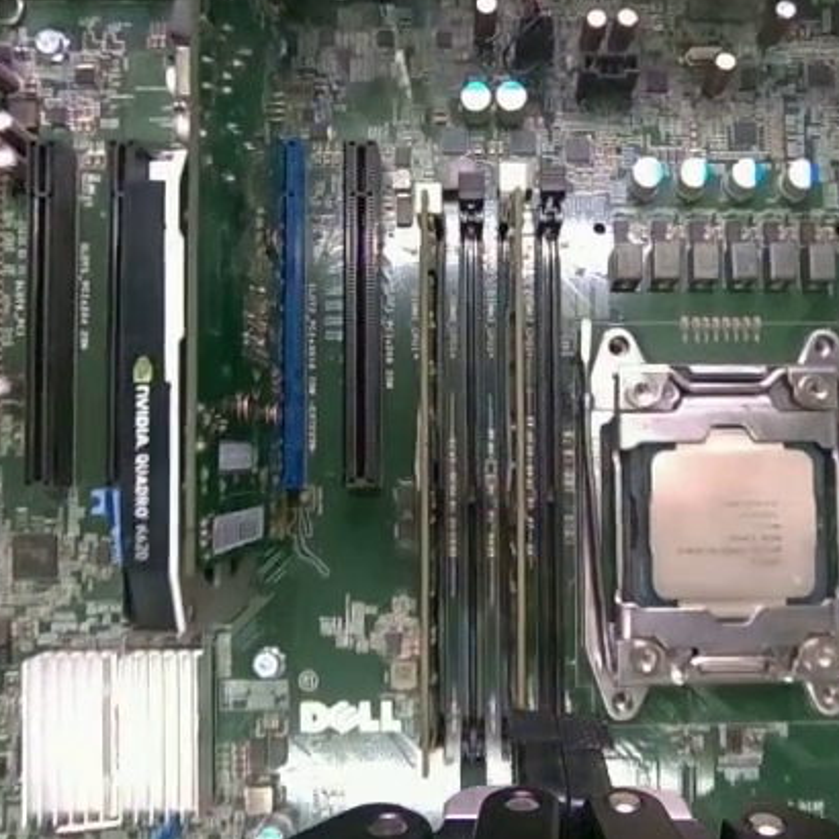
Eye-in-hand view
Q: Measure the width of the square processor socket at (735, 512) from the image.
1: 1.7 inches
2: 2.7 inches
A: 1
